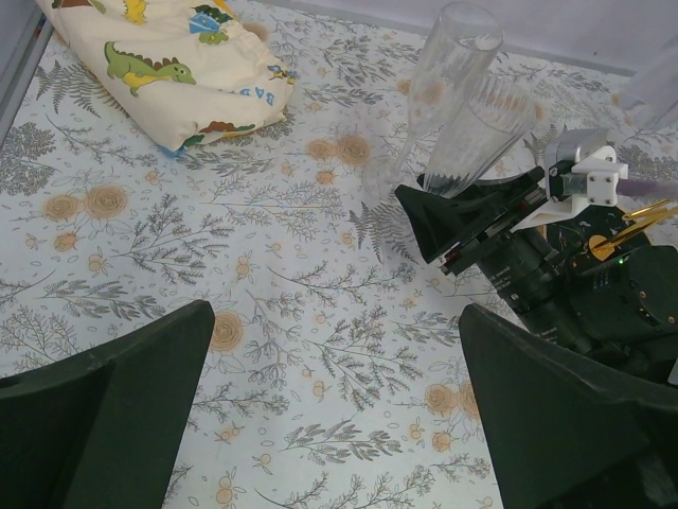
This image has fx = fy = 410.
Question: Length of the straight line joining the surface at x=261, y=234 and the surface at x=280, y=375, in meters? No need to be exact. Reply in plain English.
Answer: The segment joining the surface at x=261, y=234 and the surface at x=280, y=375 has a length of 0.15 meters.

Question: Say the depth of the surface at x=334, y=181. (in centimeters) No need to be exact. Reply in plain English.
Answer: The distance between the lens and the surface at x=334, y=181 is 48 centimeters.

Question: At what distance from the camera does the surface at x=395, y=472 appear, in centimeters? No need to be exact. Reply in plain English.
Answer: Looking through the camera, the surface at x=395, y=472 is about 37 centimeters away.

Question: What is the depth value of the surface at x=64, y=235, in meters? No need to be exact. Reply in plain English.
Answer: The estimated depth of the surface at x=64, y=235 from the camera is 0.39 meters.

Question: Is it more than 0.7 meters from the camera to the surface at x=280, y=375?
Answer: No

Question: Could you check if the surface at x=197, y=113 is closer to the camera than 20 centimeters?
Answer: No

